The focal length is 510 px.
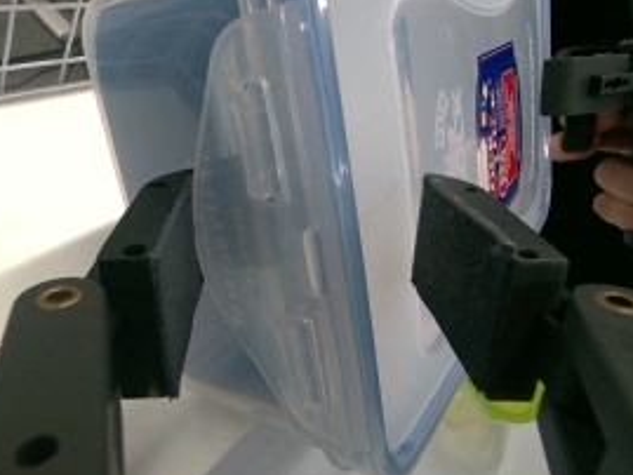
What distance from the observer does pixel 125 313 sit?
79 mm

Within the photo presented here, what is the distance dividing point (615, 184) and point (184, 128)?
0.806ft

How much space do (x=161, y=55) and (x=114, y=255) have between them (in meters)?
0.070

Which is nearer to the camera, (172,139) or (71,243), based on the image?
(172,139)

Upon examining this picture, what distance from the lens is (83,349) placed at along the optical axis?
63mm

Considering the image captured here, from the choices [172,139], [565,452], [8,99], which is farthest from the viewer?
[8,99]

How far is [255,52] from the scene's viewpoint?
0.097 m

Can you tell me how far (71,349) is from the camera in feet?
0.204

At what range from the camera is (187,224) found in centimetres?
10.1

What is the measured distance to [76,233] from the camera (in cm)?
39.0

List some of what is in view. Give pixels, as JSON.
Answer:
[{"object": "container", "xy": [342, 121]}]

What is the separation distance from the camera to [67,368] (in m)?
0.059

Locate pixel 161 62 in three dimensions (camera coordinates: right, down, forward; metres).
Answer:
(-0.040, -0.045, 0.128)

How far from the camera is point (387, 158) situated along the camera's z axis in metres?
0.143

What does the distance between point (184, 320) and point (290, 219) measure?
0.030 m

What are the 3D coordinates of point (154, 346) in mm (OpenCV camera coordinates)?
(-26, 18, 81)

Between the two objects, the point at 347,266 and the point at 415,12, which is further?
the point at 415,12

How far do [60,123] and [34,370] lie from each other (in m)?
0.466
